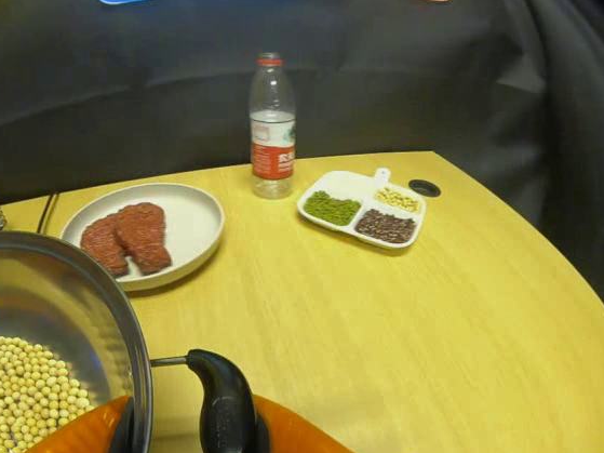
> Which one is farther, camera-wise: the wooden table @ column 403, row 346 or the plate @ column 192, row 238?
plate
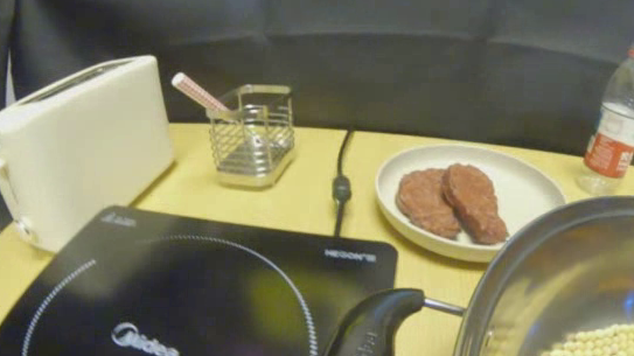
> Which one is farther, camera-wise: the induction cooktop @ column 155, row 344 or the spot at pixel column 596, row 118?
spot at pixel column 596, row 118
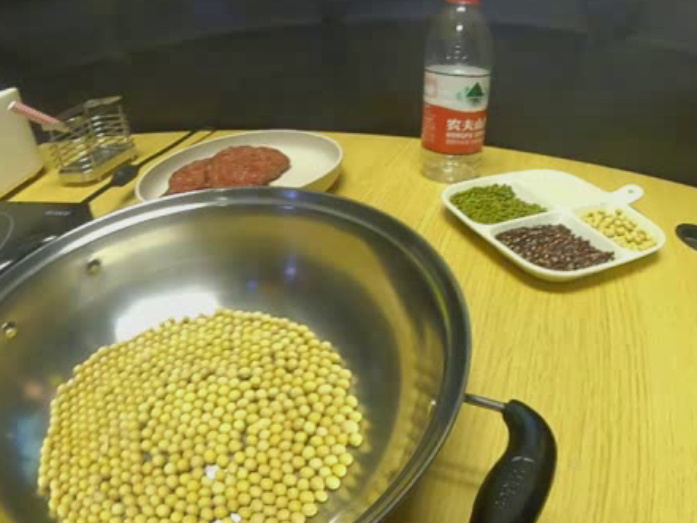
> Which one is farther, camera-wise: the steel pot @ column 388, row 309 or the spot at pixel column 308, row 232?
spot at pixel column 308, row 232
